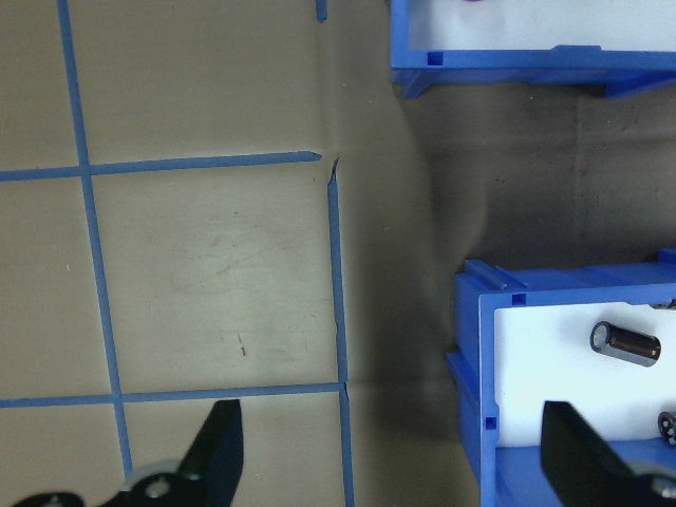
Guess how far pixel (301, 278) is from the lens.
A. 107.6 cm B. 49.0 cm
B
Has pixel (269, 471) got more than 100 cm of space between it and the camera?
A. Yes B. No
B
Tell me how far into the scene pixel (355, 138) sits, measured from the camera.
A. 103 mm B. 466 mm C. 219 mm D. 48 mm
B
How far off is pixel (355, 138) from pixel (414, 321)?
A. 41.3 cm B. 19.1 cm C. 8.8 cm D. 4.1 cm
B
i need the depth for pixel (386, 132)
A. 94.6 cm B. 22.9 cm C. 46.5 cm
C
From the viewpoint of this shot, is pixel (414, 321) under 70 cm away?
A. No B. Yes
B
